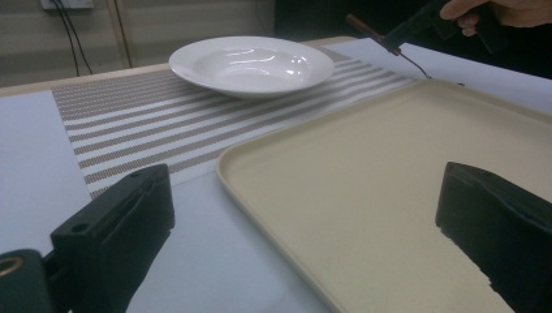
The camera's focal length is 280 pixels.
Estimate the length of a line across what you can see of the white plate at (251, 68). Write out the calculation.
Actual size ≈ 20.4 cm
Opposite edges: (171, 67), (333, 67)
Size in pixels = 333 - 171 = 162 px
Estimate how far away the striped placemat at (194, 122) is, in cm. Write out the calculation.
Actual size ≈ 34.9 cm
Opposite edges: (72, 142), (371, 95)
Size in pixels = √((371 - 72)² + (142 - 95)²) = 303 px
Depth = focal length · actual size / size in pixels = 280 · 34.9 / 303 = 32.3 cm
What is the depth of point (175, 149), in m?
0.26
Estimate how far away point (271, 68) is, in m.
0.43
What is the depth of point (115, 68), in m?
1.36
